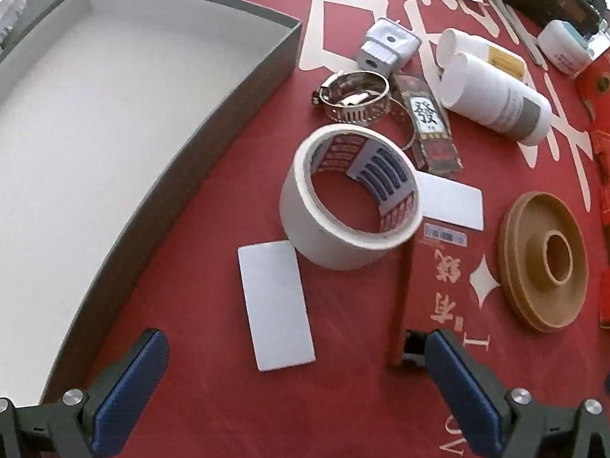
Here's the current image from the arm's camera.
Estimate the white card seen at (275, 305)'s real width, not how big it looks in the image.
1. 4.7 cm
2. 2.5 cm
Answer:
2
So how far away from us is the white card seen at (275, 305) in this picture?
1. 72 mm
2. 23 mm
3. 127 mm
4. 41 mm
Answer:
3
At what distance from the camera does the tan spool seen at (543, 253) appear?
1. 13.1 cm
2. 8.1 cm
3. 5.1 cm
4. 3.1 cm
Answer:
1
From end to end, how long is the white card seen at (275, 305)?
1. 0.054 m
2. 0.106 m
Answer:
1
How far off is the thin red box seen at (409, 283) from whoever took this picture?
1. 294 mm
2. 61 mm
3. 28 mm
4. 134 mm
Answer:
4
